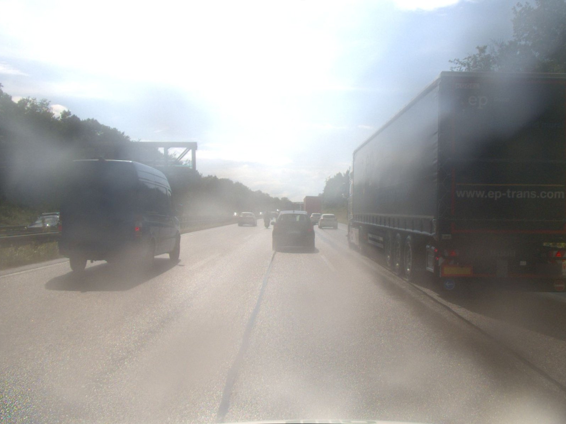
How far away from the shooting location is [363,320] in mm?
8282

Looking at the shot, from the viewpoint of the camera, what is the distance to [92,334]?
23.3 feet

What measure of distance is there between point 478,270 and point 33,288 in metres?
8.55

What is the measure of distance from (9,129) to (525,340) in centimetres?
7567

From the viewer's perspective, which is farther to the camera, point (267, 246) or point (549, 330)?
point (267, 246)

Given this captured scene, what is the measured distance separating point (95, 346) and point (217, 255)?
1391 cm

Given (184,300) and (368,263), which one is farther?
(368,263)

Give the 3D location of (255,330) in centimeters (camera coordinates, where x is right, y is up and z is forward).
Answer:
(-37, -151, 766)

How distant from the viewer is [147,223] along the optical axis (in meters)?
13.9

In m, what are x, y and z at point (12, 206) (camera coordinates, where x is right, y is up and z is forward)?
(-34.51, 0.66, 74.12)

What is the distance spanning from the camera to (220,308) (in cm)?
952

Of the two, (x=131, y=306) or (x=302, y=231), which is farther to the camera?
(x=302, y=231)

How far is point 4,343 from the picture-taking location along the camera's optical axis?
6.81 meters

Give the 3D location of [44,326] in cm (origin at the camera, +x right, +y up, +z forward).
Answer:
(-318, -146, 774)

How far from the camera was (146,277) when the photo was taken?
13.1 m

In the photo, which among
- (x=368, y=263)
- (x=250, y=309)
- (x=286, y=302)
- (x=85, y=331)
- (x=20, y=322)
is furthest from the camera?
(x=368, y=263)

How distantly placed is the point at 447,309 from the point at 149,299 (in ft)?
17.2

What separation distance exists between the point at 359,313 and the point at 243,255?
40.4 feet

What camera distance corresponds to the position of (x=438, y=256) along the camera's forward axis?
401 inches

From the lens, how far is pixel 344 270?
52.8 ft

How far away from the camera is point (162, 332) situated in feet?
24.4

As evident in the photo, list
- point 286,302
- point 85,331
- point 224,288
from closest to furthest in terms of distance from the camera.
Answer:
1. point 85,331
2. point 286,302
3. point 224,288

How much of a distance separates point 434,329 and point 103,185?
8070 mm
